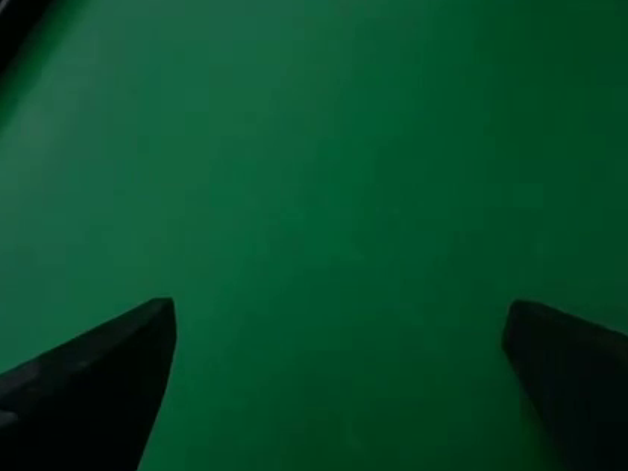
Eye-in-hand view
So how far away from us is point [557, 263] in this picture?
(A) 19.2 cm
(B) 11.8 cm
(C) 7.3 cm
B
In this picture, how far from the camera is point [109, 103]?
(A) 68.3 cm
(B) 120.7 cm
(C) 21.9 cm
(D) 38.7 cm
C
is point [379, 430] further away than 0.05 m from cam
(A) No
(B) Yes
B
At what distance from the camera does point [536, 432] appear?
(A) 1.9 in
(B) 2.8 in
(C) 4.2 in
C
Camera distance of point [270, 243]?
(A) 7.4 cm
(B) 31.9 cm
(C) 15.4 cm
C
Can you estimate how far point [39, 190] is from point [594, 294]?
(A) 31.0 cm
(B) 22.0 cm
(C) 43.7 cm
B
